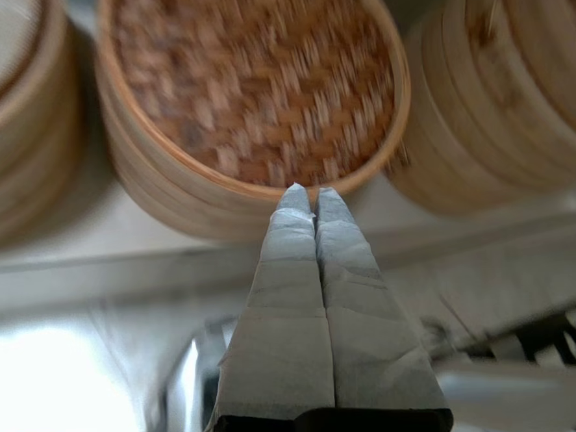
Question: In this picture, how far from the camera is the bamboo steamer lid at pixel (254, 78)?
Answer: 34.2cm

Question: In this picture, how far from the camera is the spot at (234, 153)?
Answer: 32.4cm

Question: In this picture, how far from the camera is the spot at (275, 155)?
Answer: 33.6cm

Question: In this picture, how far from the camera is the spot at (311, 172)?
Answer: 34.5cm

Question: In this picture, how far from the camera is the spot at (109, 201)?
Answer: 43.6cm

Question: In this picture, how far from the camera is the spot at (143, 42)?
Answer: 31.9cm

